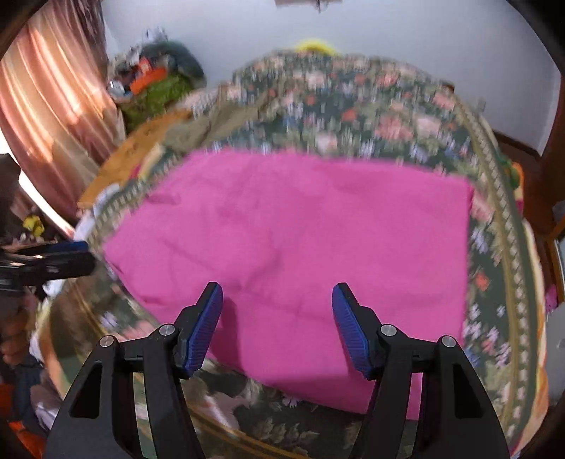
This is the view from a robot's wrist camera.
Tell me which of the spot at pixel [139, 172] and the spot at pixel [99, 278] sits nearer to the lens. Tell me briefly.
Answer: Going with the spot at pixel [99, 278].
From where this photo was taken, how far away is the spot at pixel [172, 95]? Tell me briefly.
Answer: Maybe 1254 mm.
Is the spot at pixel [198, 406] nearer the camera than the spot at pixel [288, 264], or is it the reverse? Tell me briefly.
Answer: That's the spot at pixel [198, 406].
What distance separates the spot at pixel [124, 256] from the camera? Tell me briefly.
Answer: Somewhere near 163 mm.
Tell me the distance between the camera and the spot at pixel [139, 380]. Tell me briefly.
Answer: I'd estimate 94 mm.
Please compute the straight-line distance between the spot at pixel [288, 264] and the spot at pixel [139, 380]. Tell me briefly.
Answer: Roughly 134 mm.
